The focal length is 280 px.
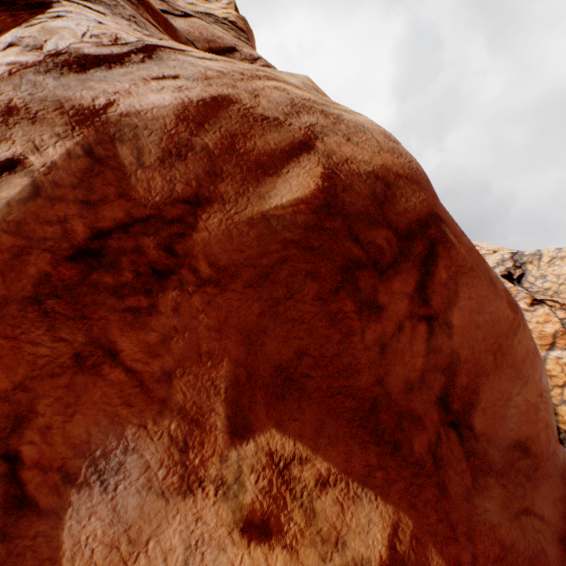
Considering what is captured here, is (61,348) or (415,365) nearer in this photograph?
(61,348)

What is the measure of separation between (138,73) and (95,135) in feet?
4.41

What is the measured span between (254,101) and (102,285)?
3.28 m

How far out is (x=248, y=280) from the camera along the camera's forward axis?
11.1 ft

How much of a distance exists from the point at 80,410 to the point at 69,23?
5.74 m

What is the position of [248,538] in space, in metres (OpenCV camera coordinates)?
(-0.32, 2.36, 2.62)

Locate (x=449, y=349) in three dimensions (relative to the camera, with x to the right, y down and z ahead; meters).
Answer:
(2.37, 0.95, 4.02)

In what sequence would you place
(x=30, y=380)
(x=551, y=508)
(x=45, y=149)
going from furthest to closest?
(x=551, y=508) > (x=45, y=149) > (x=30, y=380)

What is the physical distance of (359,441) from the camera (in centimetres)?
335

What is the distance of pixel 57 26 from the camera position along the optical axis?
4270 mm

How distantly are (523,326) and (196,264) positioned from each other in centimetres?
539

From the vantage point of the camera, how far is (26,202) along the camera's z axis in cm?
299

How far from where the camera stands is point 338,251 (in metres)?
3.63

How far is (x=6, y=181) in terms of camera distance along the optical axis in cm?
304

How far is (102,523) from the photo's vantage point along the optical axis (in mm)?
2406

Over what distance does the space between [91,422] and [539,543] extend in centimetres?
582

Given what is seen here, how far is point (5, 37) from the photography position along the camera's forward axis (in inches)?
164

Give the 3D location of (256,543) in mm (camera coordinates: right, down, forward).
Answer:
(-241, 2409, 2617)

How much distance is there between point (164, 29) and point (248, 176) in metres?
7.32

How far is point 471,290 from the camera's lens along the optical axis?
4234 mm

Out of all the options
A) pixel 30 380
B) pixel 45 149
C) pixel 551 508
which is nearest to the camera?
pixel 30 380

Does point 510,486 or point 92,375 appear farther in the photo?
point 510,486
